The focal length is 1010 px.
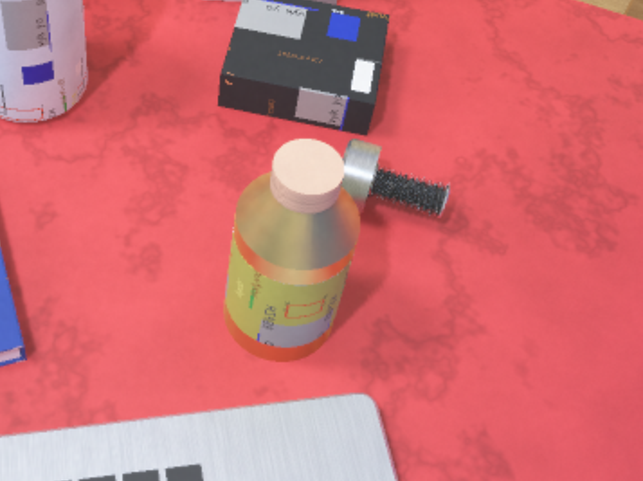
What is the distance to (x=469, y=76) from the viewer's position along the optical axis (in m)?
0.63

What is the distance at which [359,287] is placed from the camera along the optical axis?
53.4 cm

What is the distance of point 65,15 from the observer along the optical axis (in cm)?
51.2

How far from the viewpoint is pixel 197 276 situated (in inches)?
20.59

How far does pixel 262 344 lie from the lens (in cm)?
49.1

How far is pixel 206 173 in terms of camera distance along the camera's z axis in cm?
56.2

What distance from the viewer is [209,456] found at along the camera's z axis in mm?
456

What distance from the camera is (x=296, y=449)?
465 millimetres

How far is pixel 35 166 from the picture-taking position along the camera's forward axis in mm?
548
